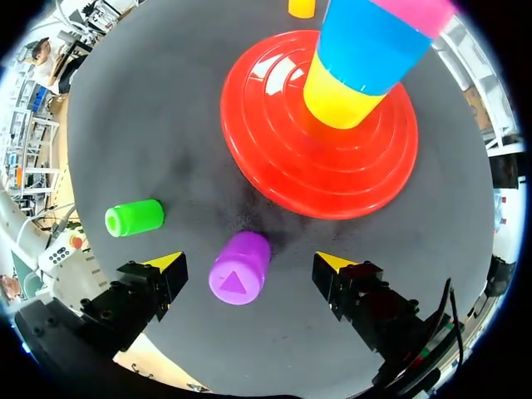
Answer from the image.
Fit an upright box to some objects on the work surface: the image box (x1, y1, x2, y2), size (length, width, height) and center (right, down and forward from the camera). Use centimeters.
purple plastic cup: [209, 231, 271, 305], [3.4, 2.8, 5.1], [-1.3, 4.1, 10.8] cm
green plastic cup: [105, 200, 165, 237], [2.8, 2.5, 5.1], [-10.5, 1.5, 11.6] cm

